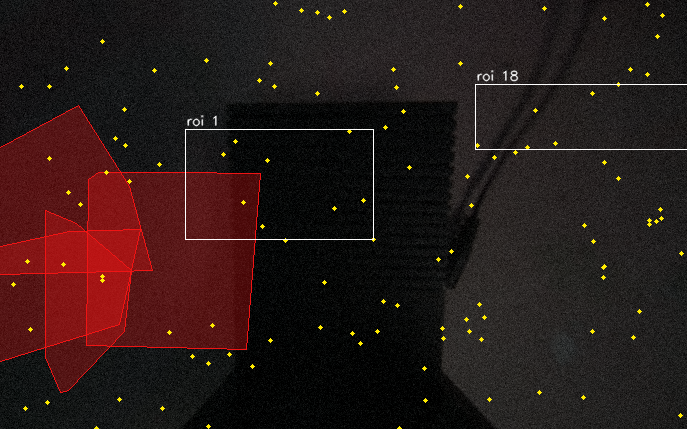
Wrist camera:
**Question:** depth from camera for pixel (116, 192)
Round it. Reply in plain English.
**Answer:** Around 10 centimeters.

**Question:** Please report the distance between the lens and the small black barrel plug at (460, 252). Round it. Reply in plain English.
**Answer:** Roughly 9 centimeters from the viewpoint.

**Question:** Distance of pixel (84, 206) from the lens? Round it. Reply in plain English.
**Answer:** Around 10 centimeters.

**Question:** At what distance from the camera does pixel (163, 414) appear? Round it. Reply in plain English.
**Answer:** Around 11 centimeters.

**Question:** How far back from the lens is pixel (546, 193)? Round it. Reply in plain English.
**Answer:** I'd estimate 9 centimeters.

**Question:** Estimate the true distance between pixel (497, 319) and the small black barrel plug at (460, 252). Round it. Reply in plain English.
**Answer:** About 3 centimeters, straight-line.

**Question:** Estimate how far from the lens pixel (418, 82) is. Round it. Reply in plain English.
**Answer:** Pixel (418, 82) sits about 9 centimeters away.

